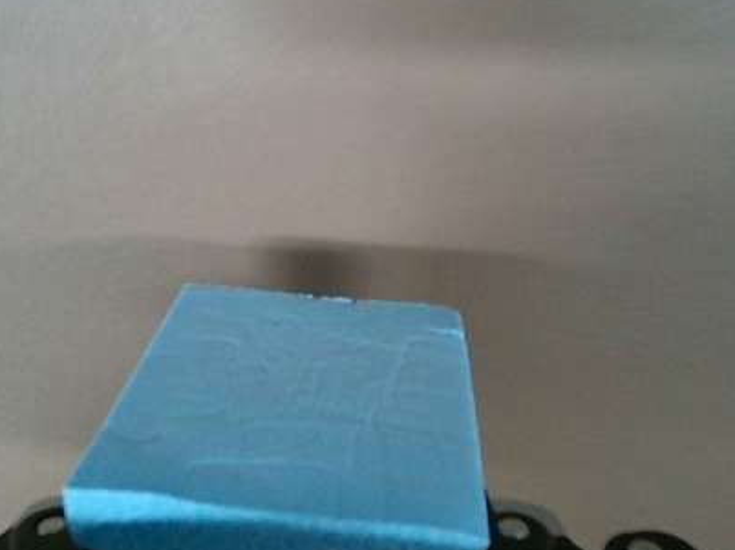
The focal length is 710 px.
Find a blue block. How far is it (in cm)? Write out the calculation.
Location: (275, 490)
Opposite edges: (77, 467), (481, 467)
Size in pixels = 481 - 77 = 404 px
Real size: about 6.2 cm
Distance = focal length * real size / size in pixels = 710 * 6.2 / 404 = 10.9 cm
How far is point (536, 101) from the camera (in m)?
0.161
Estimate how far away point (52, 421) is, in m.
0.198
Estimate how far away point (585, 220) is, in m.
0.170
